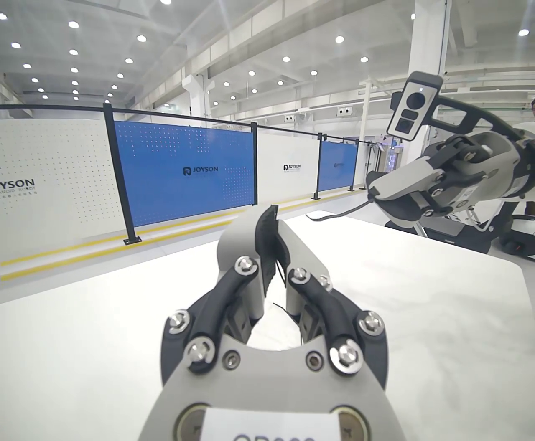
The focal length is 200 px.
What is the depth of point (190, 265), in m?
0.41
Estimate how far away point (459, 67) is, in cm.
371.3
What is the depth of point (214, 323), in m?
0.07
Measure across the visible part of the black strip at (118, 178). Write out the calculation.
Real size ≈ 108.1 cm
Edges: (103, 106), (133, 243)
Size in the image = √((133 − 103)² + (243 − 106)²) = 140 px
